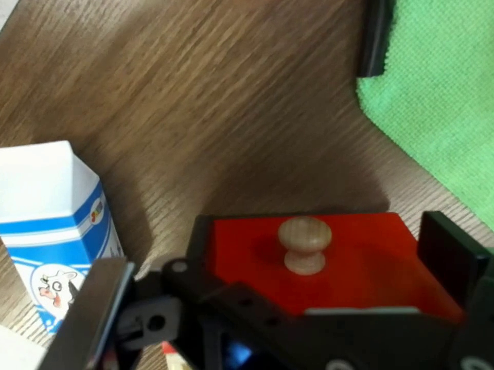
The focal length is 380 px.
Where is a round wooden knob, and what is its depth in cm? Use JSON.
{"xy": [303, 232], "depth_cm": 17.4}
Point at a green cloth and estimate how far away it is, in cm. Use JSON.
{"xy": [450, 98], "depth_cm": 18.8}
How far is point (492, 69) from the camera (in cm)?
18.1
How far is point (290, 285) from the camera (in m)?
0.162
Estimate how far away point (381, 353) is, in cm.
8.2
